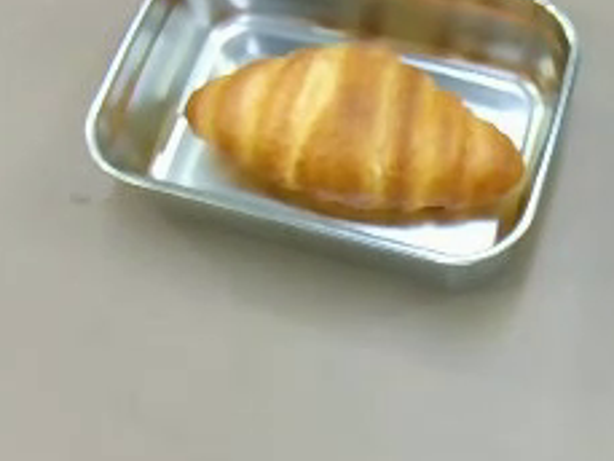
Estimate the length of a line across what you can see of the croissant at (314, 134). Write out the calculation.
True size ≈ 13.4 cm
Edges: (197, 134), (508, 134)
Size in pixels = 508 - 197 = 311 px
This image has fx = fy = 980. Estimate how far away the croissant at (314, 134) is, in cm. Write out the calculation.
Distance from the camera = focal length · true size / size in pixels = 980 · 13.4 / 311 = 42.2 cm
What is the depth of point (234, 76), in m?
0.41
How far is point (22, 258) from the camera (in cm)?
42.4
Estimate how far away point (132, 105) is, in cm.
41.0
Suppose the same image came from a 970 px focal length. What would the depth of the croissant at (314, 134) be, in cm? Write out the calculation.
Distance from the camera = focal length · true size / size in pixels = 970 · 13.4 / 311 = 41.8 cm
